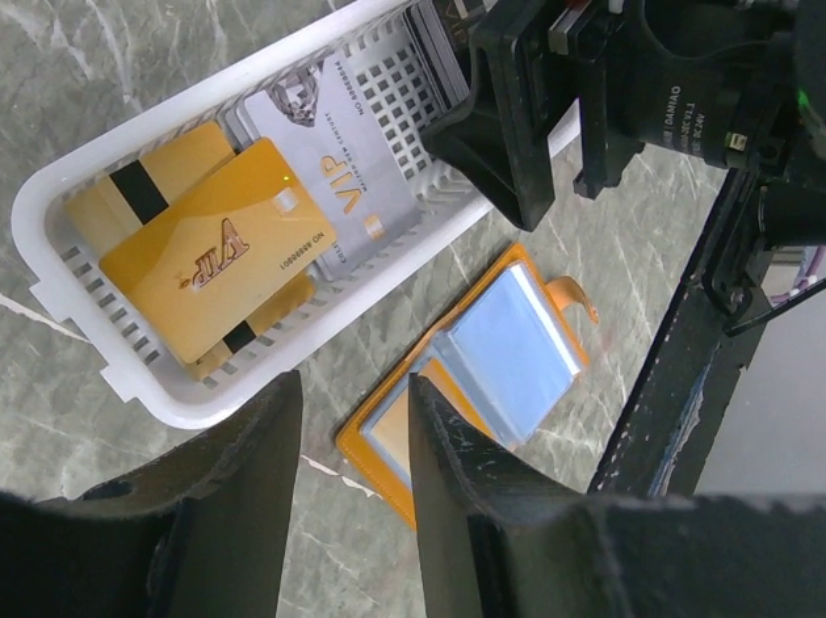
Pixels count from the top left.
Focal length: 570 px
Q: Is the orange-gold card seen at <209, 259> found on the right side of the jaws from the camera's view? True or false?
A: false
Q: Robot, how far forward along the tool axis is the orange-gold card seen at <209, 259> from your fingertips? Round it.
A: 0.08 m
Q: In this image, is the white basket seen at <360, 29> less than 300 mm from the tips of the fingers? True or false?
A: true
